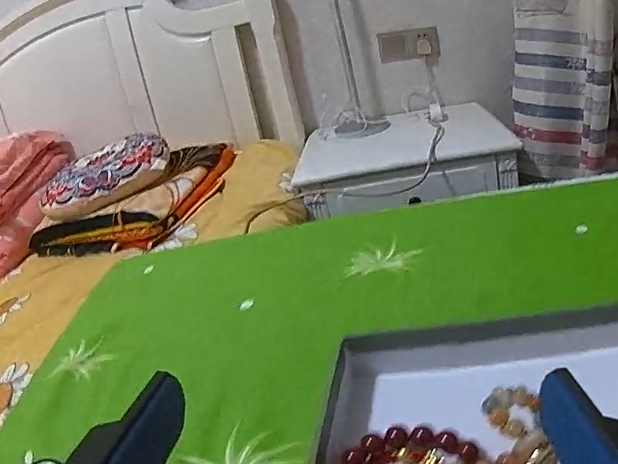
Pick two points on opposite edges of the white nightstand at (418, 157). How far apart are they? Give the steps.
True size ≈ 52.1 cm
Opposite edges: (292, 178), (519, 141)
Size in the image = √((519 - 292)² + (178 - 141)²) = 230 px
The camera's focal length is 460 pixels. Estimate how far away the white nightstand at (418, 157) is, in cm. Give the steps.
Depth = focal length × true size / size in the image = 460 × 52.1 / 230 = 104.2 cm
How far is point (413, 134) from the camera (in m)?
1.121
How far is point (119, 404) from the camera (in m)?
0.268
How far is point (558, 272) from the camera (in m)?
0.307
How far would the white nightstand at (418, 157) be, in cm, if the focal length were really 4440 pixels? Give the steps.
Depth = focal length × true size / size in the image = 4440 × 52.1 / 230 = 1005.8 cm
